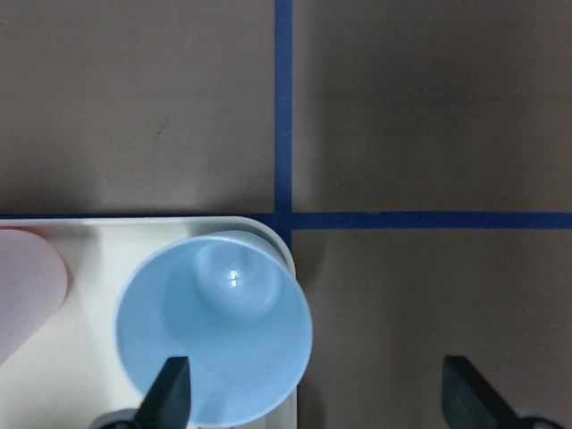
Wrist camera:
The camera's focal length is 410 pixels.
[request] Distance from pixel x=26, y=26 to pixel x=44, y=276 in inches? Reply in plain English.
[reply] Measured in 3D, the distance from pixel x=44, y=276 to pixel x=26, y=26 is 5 inches.
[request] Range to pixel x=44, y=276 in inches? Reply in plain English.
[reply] Pixel x=44, y=276 is at a depth of 8 inches.
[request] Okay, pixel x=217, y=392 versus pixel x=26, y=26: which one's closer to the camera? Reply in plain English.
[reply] From the camera's viewpoint, the closer of pixel x=217, y=392 and pixel x=26, y=26 is pixel x=217, y=392.
